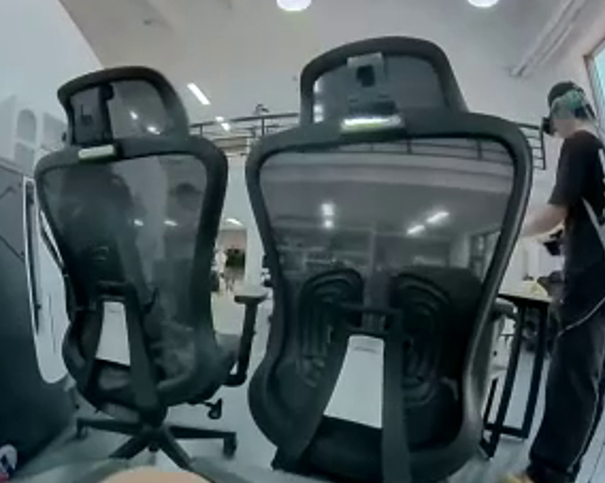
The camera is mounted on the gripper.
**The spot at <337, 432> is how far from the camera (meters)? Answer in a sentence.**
Relative to the camera, the spot at <337, 432> sits at a depth of 0.557 meters.

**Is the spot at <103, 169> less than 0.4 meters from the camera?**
No.

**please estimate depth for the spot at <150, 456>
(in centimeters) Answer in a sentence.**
In this image, the depth of the spot at <150, 456> is roughly 90.2 centimeters.

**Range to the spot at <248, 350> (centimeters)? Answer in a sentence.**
Relative to the camera, the spot at <248, 350> sits at a depth of 94.5 centimeters.

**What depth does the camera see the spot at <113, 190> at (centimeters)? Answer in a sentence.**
The distance from the camera to the spot at <113, 190> is 62.6 centimeters.

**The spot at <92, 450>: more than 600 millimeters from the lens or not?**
Yes.

